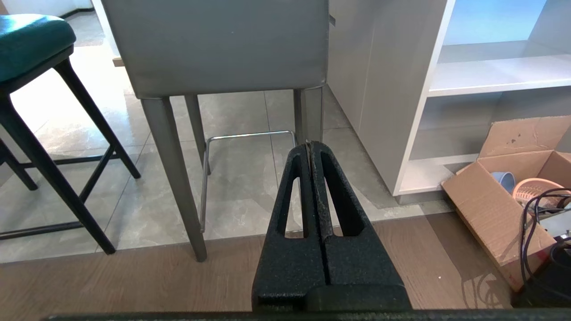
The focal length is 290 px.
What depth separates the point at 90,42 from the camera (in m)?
2.798

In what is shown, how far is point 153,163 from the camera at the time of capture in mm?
1278

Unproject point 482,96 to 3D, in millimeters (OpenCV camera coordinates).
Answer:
(795, -265, 1164)

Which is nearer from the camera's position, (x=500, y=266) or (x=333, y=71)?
(x=500, y=266)

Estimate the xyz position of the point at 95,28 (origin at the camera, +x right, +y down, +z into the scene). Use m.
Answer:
(-2.204, -1.521, 3.237)

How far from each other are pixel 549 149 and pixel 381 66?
1.938ft

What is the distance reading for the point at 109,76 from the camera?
82.79 inches

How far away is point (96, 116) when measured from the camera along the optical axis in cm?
97.6

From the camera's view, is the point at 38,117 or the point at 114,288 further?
the point at 38,117

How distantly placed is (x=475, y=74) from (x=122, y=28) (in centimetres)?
86.2

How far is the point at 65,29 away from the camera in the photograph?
80.1 centimetres

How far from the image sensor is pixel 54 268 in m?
0.876

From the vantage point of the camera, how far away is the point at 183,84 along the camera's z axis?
0.563 metres

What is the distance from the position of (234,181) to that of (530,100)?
3.794 feet

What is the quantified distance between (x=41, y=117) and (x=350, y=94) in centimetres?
174.1

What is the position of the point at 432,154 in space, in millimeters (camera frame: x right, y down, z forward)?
(544, -24, 1081)

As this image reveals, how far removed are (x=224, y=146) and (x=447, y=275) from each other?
102.5 cm

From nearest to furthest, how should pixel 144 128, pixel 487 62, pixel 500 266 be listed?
pixel 500 266 → pixel 487 62 → pixel 144 128

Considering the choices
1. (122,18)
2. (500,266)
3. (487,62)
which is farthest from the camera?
(487,62)

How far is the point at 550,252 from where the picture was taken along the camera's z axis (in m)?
0.644

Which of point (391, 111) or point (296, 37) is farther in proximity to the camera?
point (391, 111)

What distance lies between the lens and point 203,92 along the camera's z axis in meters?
0.578

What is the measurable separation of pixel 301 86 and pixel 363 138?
648mm
